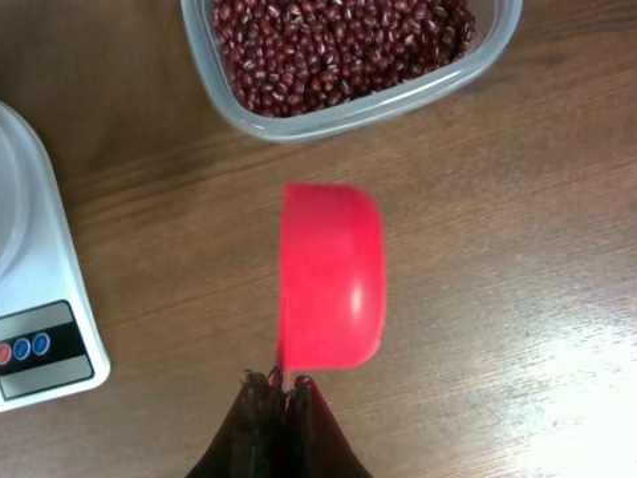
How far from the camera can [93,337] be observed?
0.271 meters

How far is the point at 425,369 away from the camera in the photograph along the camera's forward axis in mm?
285

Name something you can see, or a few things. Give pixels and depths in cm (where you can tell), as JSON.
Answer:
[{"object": "clear plastic tub", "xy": [479, 60]}, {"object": "beans", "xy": [329, 48], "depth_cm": 23.5}, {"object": "red scoop", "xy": [329, 271]}]

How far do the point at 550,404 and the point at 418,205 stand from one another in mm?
152

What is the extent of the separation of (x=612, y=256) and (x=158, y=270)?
294 mm

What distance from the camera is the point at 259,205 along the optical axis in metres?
0.286

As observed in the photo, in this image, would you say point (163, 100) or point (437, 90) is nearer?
point (437, 90)

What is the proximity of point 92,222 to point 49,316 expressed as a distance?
68 mm

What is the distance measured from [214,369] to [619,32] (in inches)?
13.33

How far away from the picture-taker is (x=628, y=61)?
0.283 m

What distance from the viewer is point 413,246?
0.285 meters

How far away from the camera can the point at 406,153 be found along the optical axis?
0.285 m

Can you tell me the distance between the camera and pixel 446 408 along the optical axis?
28.5cm

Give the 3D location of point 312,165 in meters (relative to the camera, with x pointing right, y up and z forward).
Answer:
(-0.004, 0.049, 0.285)

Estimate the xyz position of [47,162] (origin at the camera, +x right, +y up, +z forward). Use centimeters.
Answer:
(-18.1, 5.1, 27.2)

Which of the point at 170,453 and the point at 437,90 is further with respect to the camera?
the point at 170,453

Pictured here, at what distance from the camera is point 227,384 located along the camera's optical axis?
28.7 centimetres

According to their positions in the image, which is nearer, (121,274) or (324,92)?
(324,92)
